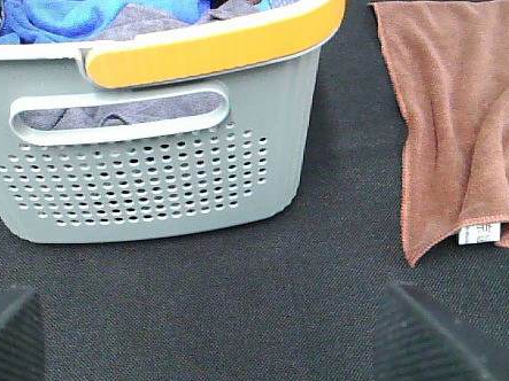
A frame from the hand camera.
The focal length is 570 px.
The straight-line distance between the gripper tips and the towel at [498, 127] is 16 inches.
